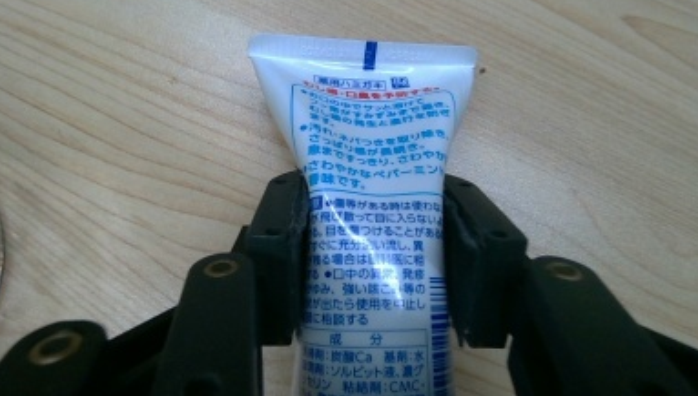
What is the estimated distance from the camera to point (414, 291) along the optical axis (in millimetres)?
80

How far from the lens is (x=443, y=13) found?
0.128 m

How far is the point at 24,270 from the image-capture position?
10.8 centimetres

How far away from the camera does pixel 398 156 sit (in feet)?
0.282

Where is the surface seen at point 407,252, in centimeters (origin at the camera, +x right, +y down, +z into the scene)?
(1.2, 1.1, 8.2)

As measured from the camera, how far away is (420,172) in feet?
0.280

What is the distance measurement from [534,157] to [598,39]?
0.154ft

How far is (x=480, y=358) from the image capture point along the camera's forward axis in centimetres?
11.1

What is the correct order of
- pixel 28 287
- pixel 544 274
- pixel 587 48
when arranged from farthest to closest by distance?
pixel 587 48 → pixel 28 287 → pixel 544 274

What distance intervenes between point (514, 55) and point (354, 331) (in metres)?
0.101

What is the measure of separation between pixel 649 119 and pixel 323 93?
10.6cm

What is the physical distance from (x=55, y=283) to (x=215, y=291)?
0.075 m

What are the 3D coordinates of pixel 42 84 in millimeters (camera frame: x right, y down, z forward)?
(-94, -35, 117)

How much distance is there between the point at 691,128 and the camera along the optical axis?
0.126 m

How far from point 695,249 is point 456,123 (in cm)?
9.0

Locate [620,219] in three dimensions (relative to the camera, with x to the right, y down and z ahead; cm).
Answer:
(8.1, 0.6, 12.0)

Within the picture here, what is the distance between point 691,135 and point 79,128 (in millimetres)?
188

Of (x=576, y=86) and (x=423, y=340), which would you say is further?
(x=576, y=86)

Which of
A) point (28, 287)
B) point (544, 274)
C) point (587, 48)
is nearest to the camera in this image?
point (544, 274)

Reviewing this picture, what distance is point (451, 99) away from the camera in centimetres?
8.9

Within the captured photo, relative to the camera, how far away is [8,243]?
10.9 centimetres

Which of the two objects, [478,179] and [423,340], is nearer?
[423,340]

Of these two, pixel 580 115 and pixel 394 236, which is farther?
pixel 580 115
